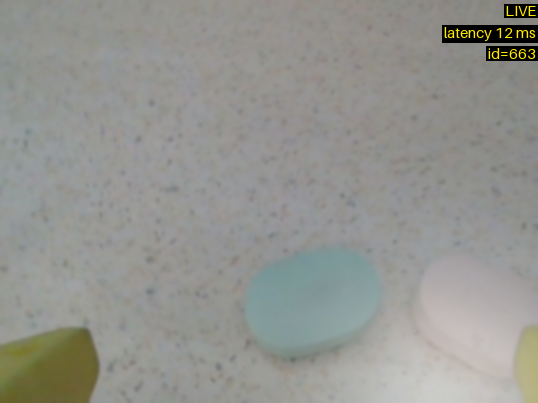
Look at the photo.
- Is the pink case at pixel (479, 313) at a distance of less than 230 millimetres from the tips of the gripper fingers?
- Yes
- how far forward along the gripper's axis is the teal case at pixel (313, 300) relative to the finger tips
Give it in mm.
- 72 millimetres
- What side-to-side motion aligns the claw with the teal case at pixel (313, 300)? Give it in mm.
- 5 millimetres to the right
